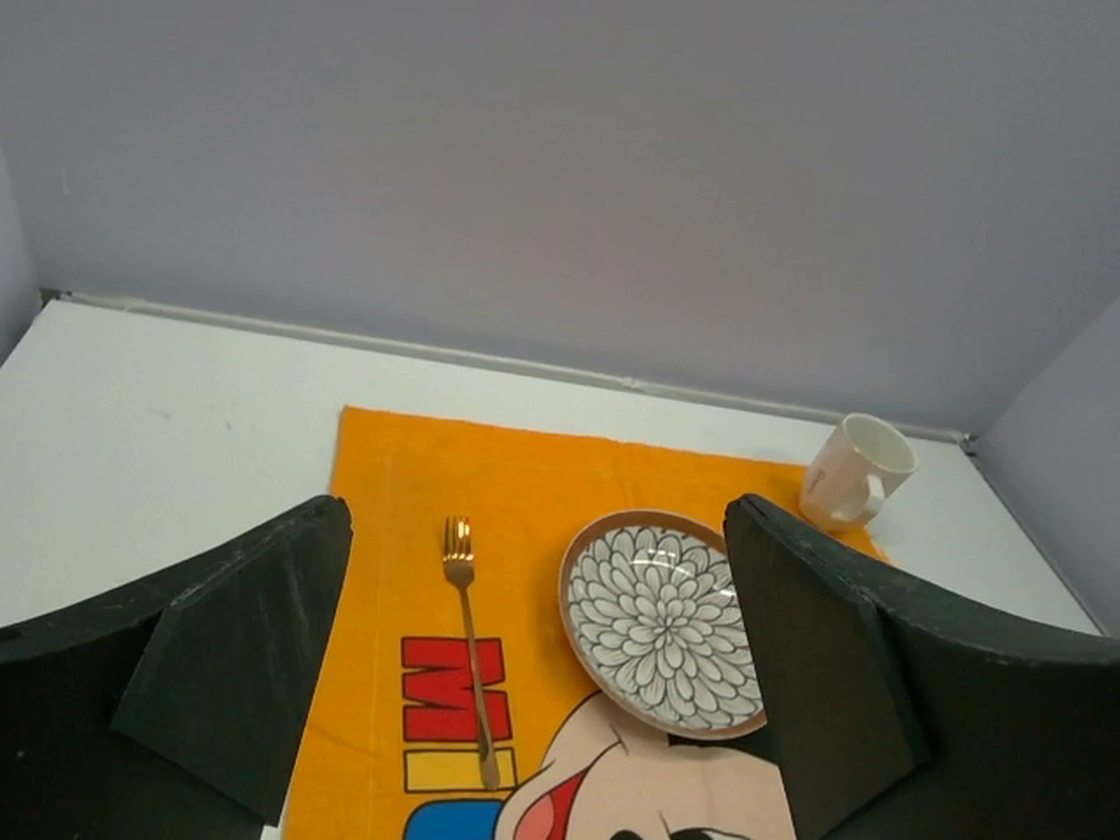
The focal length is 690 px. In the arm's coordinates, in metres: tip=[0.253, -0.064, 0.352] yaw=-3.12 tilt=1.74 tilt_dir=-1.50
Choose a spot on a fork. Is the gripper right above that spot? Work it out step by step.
Fork: at (457, 534)
Going straight down, the gripper lands: below the image
Offset right in the image: about 0.016 m
Offset up in the image: about 0.274 m
Image right, in the arm's axes = (cos(yaw), sin(yaw)) = (cos(-3.12), sin(-3.12)) = (-1.000, -0.022)
Image up, in the arm's axes = (-sin(yaw), cos(yaw)) = (0.022, -1.000)
Move = offset right * image right + offset up * image up = 0.016 * (-1.000, -0.022) + 0.274 * (0.022, -1.000) = (-0.010, -0.274) m
Target = tip + move = (0.253, -0.064) + (-0.010, -0.274) = (0.243, -0.338) m
Length of the move = sqrt((-0.010)^2 + (-0.274)^2) = 0.274 m
Lined up (within 0.02 m)? 0.274 >= 0.02, so no
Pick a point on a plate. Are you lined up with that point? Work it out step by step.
Plate: at (651, 616)
Going straight down, the gripper lands: below the image
Offset right in the image: about 0.185 m
Offset up in the image: about 0.225 m
Image right, in the arm's axes = (cos(yaw), sin(yaw)) = (cos(-3.12), sin(-3.12)) = (-1.000, -0.022)
Image up, in the arm's axes = (-sin(yaw), cos(yaw)) = (0.022, -1.000)
Move = offset right * image right + offset up * image up = 0.185 * (-1.000, -0.022) + 0.225 * (0.022, -1.000) = (-0.180, -0.229) m
Target = tip + move = (0.253, -0.064) + (-0.180, -0.229) = (0.073, -0.293) m
Length of the move = sqrt((-0.180)^2 + (-0.229)^2) = 0.291 m
Lined up (within 0.02 m)? 0.291 >= 0.02, so no
